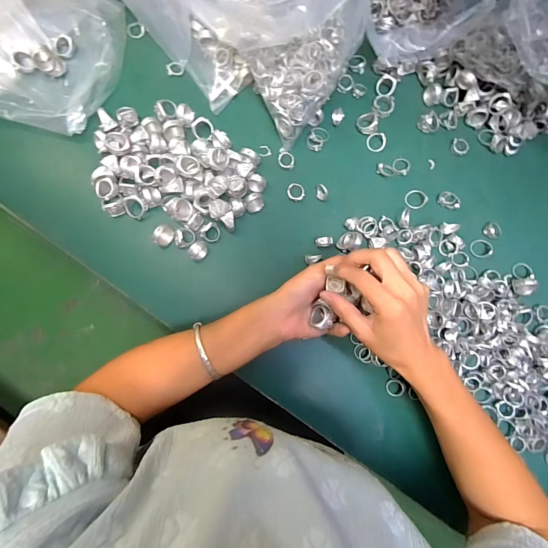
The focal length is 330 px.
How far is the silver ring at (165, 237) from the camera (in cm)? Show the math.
Edges: (163, 225), (163, 248)
True size ≈ 2.8 cm
Size in the image = 248 - 225 = 23 px
Distance = focal length * true size / size in the image = 330 * 2.8 / 23 = 40.2 cm
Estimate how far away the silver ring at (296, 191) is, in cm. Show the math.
Edges: (295, 183), (295, 202)
True size ≈ 2.5 cm
Size in the image = 202 - 183 = 19 px
Distance = focal length * true size / size in the image = 330 * 2.5 / 19 = 43.4 cm
